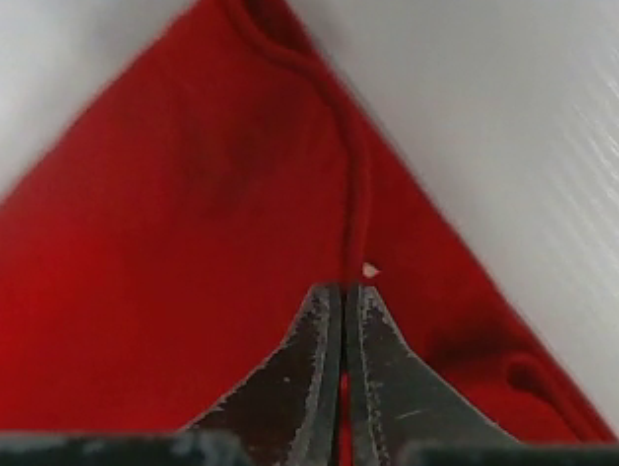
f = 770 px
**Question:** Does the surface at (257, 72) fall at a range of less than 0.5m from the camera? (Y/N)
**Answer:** Y

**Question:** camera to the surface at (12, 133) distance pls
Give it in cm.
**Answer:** It's about 23.8cm away.

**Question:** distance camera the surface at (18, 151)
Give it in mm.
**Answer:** About 240mm.

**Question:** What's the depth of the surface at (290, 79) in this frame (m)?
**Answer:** Around 0.183m.

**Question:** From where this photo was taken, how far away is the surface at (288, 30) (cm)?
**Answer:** Maybe 18.0cm.

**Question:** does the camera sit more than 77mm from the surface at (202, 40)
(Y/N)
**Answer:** Y

